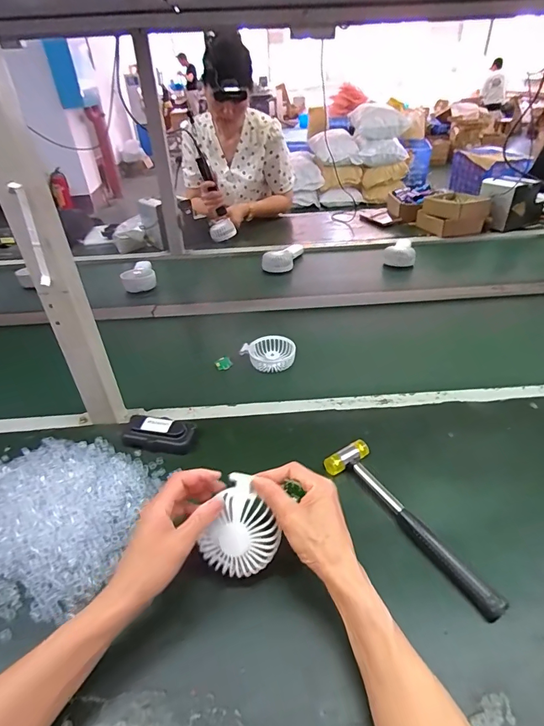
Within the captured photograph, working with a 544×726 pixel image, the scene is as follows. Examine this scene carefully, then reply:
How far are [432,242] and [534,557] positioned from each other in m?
1.023

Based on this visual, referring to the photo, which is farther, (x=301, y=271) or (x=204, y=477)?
(x=301, y=271)

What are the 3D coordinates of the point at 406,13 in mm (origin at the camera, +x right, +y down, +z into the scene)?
(320, -833, 955)

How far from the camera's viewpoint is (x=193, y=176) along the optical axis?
1.482m

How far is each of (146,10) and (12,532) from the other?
1056 millimetres

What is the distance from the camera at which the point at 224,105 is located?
50.61 inches

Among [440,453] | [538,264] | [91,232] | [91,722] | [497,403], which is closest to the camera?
[91,722]

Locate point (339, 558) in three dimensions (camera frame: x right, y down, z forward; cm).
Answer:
(6.1, 17.8, 36.3)

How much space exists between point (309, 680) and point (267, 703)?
0.040m

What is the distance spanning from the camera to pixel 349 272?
1.117 m

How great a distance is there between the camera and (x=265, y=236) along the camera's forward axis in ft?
4.670

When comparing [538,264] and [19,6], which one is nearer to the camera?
[19,6]

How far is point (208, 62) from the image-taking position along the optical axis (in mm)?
1227

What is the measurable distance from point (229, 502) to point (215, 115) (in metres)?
1.343

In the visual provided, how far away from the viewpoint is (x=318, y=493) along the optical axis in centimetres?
38.8

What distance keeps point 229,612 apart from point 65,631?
14.9 centimetres

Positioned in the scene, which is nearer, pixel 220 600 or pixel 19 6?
pixel 220 600

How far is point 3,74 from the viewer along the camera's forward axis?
1091 millimetres

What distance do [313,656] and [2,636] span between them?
0.309m

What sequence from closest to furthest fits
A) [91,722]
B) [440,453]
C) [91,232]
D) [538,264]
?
[91,722]
[440,453]
[538,264]
[91,232]

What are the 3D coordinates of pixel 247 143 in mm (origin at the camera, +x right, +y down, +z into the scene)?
(-87, -783, 1433)

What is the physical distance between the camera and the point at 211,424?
2.015 feet

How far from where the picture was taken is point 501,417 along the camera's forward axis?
603mm
